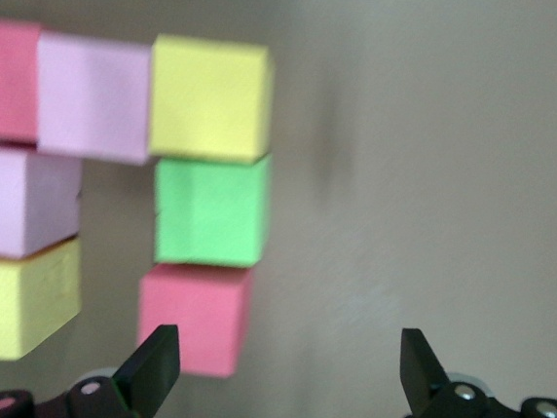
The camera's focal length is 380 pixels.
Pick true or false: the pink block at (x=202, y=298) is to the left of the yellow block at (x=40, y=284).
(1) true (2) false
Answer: (2)
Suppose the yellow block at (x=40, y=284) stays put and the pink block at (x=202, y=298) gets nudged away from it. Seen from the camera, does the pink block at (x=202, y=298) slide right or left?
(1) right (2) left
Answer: (1)
